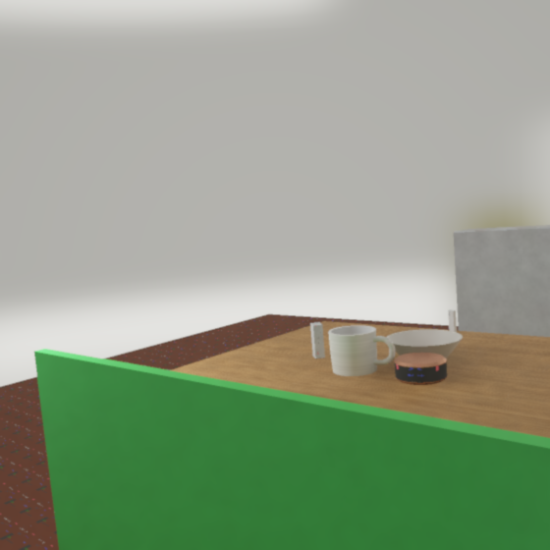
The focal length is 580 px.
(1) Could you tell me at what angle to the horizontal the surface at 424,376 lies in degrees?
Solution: 90
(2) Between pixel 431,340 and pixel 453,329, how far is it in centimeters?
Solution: 18.8
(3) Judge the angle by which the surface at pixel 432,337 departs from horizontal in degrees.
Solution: 53
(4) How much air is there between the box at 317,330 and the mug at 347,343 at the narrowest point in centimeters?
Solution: 7.4
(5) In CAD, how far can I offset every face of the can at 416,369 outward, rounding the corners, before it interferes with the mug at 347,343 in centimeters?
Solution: 0.9
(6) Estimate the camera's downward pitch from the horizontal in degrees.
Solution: 6
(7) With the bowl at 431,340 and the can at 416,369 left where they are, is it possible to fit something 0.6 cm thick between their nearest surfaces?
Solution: yes
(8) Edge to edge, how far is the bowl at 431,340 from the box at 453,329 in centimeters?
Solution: 16.9
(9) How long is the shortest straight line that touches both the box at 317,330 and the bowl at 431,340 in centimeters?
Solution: 12.8
